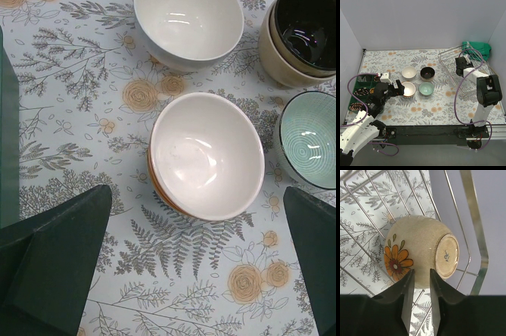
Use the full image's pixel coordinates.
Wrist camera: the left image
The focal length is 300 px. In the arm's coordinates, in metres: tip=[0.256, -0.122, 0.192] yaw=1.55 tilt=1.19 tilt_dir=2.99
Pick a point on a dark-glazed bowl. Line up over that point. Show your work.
Dark-glazed bowl: at (315, 26)
Where the gripper would land: (147, 219)
Gap right in the picture ≈ 0.186 m
Gap up in the picture ≈ 0.239 m
Picture right, in the arm's axes = (cos(yaw), sin(yaw)) = (cos(1.55), sin(1.55)) = (0.021, 1.000)
Picture up, in the arm's axes = (-sin(yaw), cos(yaw)) = (-1.000, 0.021)
Move = gap right * picture right + gap up * picture up = 0.186 * (0.021, 1.000) + 0.239 * (-1.000, 0.021) = (-0.235, 0.191) m
New position = tip + move = (0.256, -0.122) + (-0.235, 0.191) = (0.021, 0.069) m
Distance to move = sqrt((-0.235)^2 + 0.191^2) = 0.303 m
Lined up before the move (within 0.02 m)? 0.303 >= 0.02, so no
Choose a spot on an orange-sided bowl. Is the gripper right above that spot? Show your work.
Orange-sided bowl: at (206, 154)
Where the gripper would land: (147, 219)
Gap right in the picture ≈ 0.054 m
Gap up in the picture ≈ 0.067 m
Picture right, in the arm's axes = (cos(yaw), sin(yaw)) = (cos(1.55), sin(1.55)) = (0.021, 1.000)
Picture up, in the arm's axes = (-sin(yaw), cos(yaw)) = (-1.000, 0.021)
Move = gap right * picture right + gap up * picture up = 0.054 * (0.021, 1.000) + 0.067 * (-1.000, 0.021) = (-0.066, 0.055) m
New position = tip + move = (0.256, -0.122) + (-0.066, 0.055) = (0.190, -0.067) m
Distance to move = sqrt((-0.066)^2 + 0.055^2) = 0.086 m
Lined up (within 0.02 m)? 0.086 >= 0.02, so no
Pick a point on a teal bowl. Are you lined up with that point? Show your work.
Teal bowl: at (321, 139)
Where the gripper would land: (147, 219)
Gap right in the picture ≈ 0.203 m
Gap up in the picture ≈ 0.100 m
Picture right, in the arm's axes = (cos(yaw), sin(yaw)) = (cos(1.55), sin(1.55)) = (0.021, 1.000)
Picture up, in the arm's axes = (-sin(yaw), cos(yaw)) = (-1.000, 0.021)
Move = gap right * picture right + gap up * picture up = 0.203 * (0.021, 1.000) + 0.100 * (-1.000, 0.021) = (-0.096, 0.205) m
New position = tip + move = (0.256, -0.122) + (-0.096, 0.205) = (0.160, 0.083) m
Distance to move = sqrt((-0.096)^2 + 0.205^2) = 0.226 m
Lined up (within 0.02 m)? 0.226 >= 0.02, so no
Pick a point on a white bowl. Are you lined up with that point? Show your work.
White bowl: at (189, 18)
Where the gripper would land: (147, 219)
Gap right in the picture ≈ 0.030 m
Gap up in the picture ≈ 0.231 m
Picture right, in the arm's axes = (cos(yaw), sin(yaw)) = (cos(1.55), sin(1.55)) = (0.021, 1.000)
Picture up, in the arm's axes = (-sin(yaw), cos(yaw)) = (-1.000, 0.021)
Move = gap right * picture right + gap up * picture up = 0.030 * (0.021, 1.000) + 0.231 * (-1.000, 0.021) = (-0.230, 0.035) m
New position = tip + move = (0.256, -0.122) + (-0.230, 0.035) = (0.026, -0.087) m
Distance to move = sqrt((-0.230)^2 + 0.035^2) = 0.233 m
Lined up (within 0.02 m)? 0.233 >= 0.02, so no
